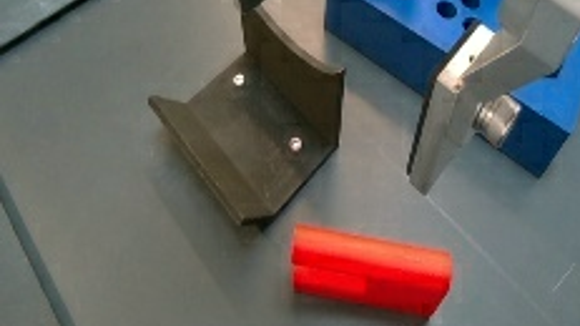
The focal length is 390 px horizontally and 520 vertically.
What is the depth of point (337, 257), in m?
0.24
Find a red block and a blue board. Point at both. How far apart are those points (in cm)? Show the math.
Red block: at (332, 264), depth ≈ 24.8 cm
Blue board: at (413, 33), depth ≈ 33.9 cm
Gap across the image ≈ 14.9 cm
Depth gap = 33.9 − 24.8 = 9.1 cm
Distance = √(gap across the image² + depth gap²) = √(14.9² + 9.1²) = 17.5 cm
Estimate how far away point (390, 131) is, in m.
0.35
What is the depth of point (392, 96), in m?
0.37
